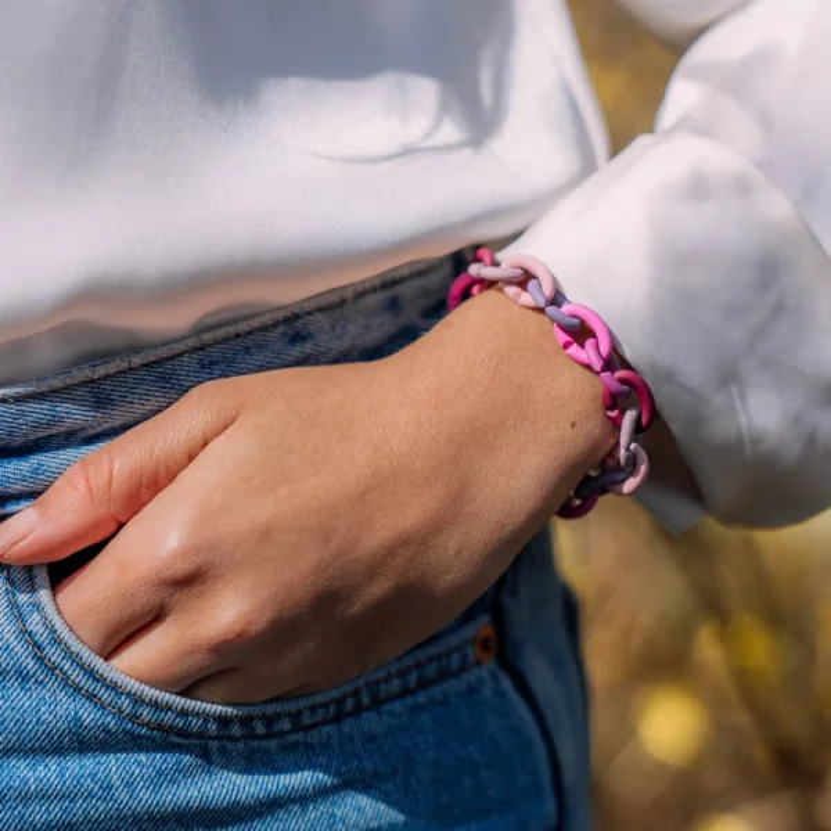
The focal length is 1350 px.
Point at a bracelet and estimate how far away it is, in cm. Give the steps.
Location: (583, 353)
Endpoints: (486, 248), (644, 481)
Size in pixels = √((644 - 486)² + (481 - 248)²) = 282 px
True size ≈ 7.0 cm
Depth = focal length × true size / size in pixels = 1350 × 7.0 / 282 = 33.5 cm
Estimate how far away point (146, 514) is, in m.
0.303
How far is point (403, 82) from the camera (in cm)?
32.7
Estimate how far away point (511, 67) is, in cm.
34.4
